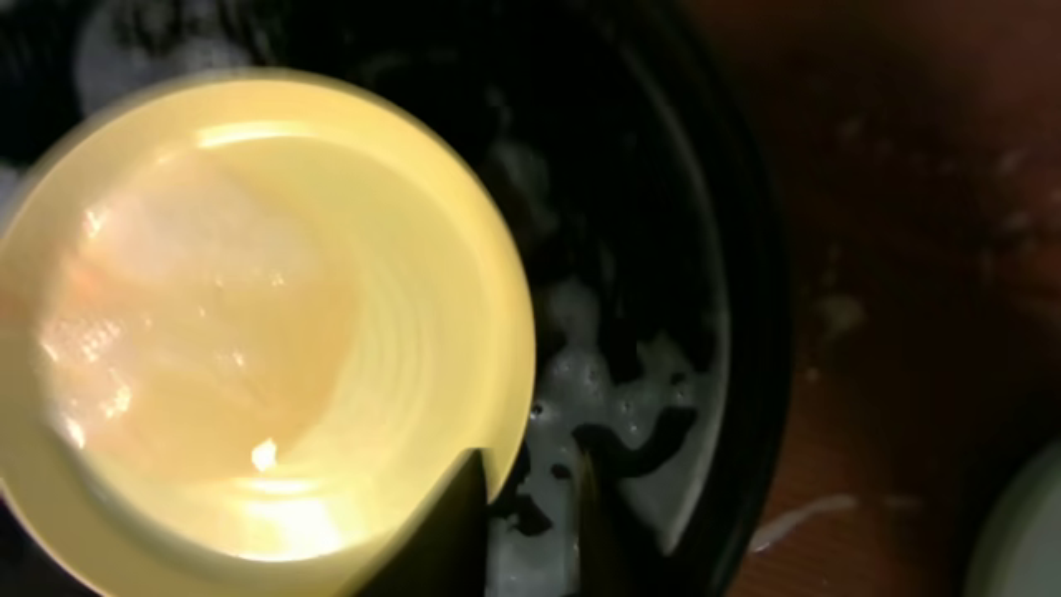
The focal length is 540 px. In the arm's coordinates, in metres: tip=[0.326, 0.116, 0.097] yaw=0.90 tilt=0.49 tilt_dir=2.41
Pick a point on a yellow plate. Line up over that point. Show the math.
Yellow plate: at (229, 471)
Spot straight below the gripper: (517, 409)
Offset right in the picture: about -0.104 m
Offset up in the picture: about -0.022 m
Picture right, in the arm's axes = (cos(yaw), sin(yaw)) = (cos(0.90), sin(0.90)) = (0.622, 0.783)
Picture up, in the arm's axes = (-sin(yaw), cos(yaw)) = (-0.783, 0.622)
Move = offset right * picture right + offset up * picture up = -0.104 * (0.622, 0.783) + (-0.022) * (-0.783, 0.622) = (-0.047, -0.095) m
New position = tip + move = (0.326, 0.116) + (-0.047, -0.095) = (0.279, 0.021) m
Length of the move = sqrt((-0.047)^2 + (-0.095)^2) = 0.106 m
Lined up already (within 0.02 m)? 0.106 >= 0.02, so no
